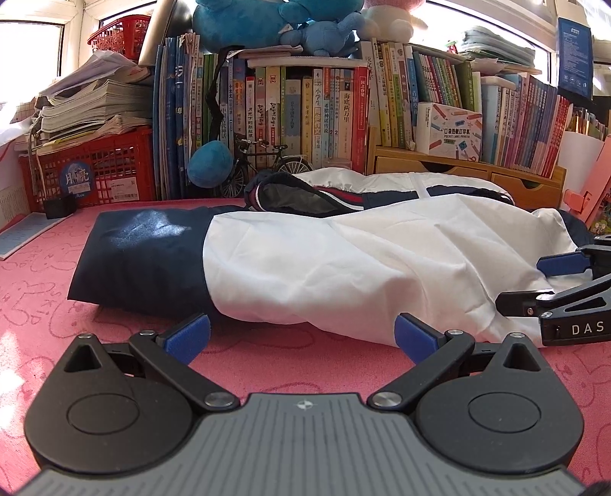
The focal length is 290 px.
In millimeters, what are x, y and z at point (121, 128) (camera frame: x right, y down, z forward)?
(-259, -169, 317)

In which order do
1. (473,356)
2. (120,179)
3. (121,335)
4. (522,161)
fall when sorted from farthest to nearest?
(522,161), (120,179), (121,335), (473,356)

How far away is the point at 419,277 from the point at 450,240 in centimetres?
4.6

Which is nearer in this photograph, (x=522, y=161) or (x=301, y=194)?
(x=301, y=194)

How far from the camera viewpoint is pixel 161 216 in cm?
20.3

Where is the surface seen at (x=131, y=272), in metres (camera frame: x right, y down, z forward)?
(-0.116, 0.017, 0.166)

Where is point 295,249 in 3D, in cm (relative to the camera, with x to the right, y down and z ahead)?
(-0.6, 0.1, 18.8)

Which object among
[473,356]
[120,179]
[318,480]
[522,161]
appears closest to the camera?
[318,480]

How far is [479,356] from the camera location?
0.258 ft

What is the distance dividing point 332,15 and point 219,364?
21.00 inches

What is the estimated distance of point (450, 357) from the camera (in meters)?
0.07

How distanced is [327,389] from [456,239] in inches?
5.41

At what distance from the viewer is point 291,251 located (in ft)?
0.61

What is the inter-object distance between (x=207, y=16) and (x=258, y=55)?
11.9 centimetres

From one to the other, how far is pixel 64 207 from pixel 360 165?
0.55 metres

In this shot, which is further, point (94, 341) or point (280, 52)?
point (280, 52)

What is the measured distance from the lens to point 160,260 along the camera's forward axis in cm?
16.8

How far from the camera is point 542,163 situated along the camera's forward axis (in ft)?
1.55

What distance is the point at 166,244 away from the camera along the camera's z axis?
0.581ft

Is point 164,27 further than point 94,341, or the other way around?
point 164,27

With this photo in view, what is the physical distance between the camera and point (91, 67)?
29.4 cm

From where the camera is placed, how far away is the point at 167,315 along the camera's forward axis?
0.574ft

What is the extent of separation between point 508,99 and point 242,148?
53.0 centimetres
